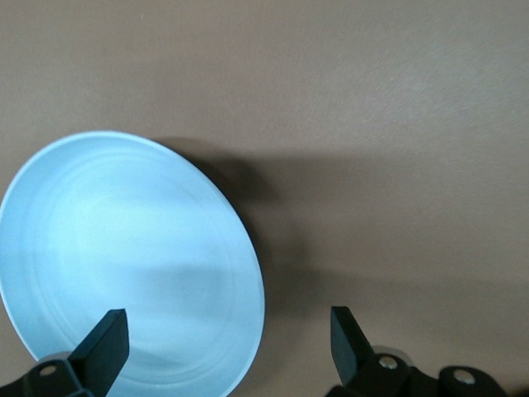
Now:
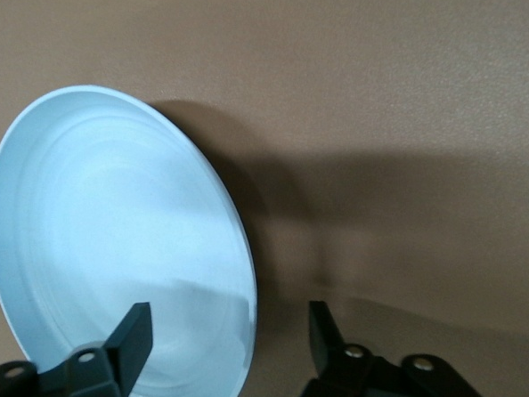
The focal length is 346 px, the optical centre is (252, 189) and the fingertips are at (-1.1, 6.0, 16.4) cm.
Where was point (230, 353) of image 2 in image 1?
[241, 327]
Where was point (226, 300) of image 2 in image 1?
[230, 276]
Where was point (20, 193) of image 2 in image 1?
[28, 214]
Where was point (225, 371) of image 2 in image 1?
[238, 344]
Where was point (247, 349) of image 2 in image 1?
[257, 320]
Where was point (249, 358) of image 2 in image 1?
[258, 327]
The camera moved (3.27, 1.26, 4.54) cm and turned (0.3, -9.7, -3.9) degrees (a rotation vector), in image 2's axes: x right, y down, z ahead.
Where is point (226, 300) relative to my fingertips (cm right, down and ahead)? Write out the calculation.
In image 1: (230, 276)
Lens distortion: small
With the camera's turn undone = (230, 276) rotated by (-0.3, 9.7, 3.9) degrees = (283, 278)
Shift in x = 283 - 226 = 57 px
Pixels from centre = 283 - 252 = 31 px
Depth = (focal length * move right - pixels from centre * move ahead) / shift = (346 * 3.27 - 31 * 4.54) / 57 = (1131.42 - 140.74) / 57 = 990.68 / 57 = 17.4 cm
Right of the camera = (x - centre x) * depth / focal length = (226 - 252) * 17.4 / 346 = -1.3 cm
Down from the camera = (y - centre y) * depth / focal length = (300 - 189) * 17.4 / 346 = 5.6 cm
Offset = (right, down, depth) - fingertips = (-1.3, 5.6, 17.4) - (-1.1, 6.0, 16.4) = (-0.2, -0.4, 1.0) cm
Is that point where the fingertips would close? maybe
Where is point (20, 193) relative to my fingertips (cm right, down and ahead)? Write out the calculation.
In image 1: (28, 214)
Lens distortion: small
With the camera's turn undone = (28, 214) rotated by (-0.3, 9.7, 3.9) degrees = (102, 201)
Shift in x = 102 - 20 = 82 px
Pixels from centre = 102 - 252 = -150 px
Depth = (focal length * move right - pixels from centre * move ahead) / shift = (346 * 3.27 - (-150) * 4.54) / 82 = (1131.42 - (-681)) / 82 = 1812.42 / 82 = 22.1 cm
Right of the camera: about -15.0 cm
Down from the camera: about 0.3 cm
Offset = (right, down, depth) - fingertips = (-15.0, 0.3, 22.1) - (-1.1, 6.0, 16.4) = (-13.9, -5.7, 5.7) cm
Is that point where the fingertips would close? no
